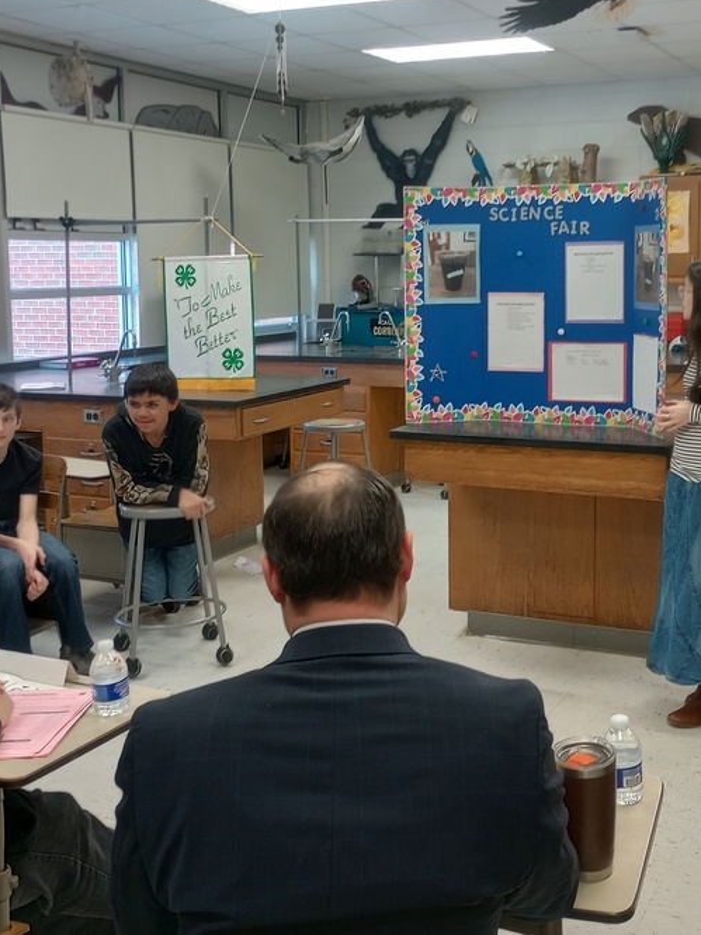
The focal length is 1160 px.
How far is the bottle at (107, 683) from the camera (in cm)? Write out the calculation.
Opposite edges: (104, 640), (112, 717)
Physical size across the line of sight ≈ 13.5 cm
Size in the image = √((112 - 104)² + (717 - 640)²) = 77 px
Depth = focal length · physical size / size in the image = 1160 · 13.5 / 77 = 203.4 cm
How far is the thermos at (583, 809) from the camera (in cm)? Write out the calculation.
Opposite edges: (582, 738), (605, 878)
Physical size across the line of sight ≈ 20.3 cm
Size in the image = √((605 - 582)² + (878 - 738)²) = 142 px
Depth = focal length · physical size / size in the image = 1160 · 20.3 / 142 = 165.8 cm
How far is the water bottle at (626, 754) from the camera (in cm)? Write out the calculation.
Opposite edges: (618, 713), (634, 804)
Physical size across the line of sight ≈ 15.0 cm
Size in the image = √((634 - 618)² + (804 - 713)²) = 92 px
Depth = focal length · physical size / size in the image = 1160 · 15.0 / 92 = 189.1 cm
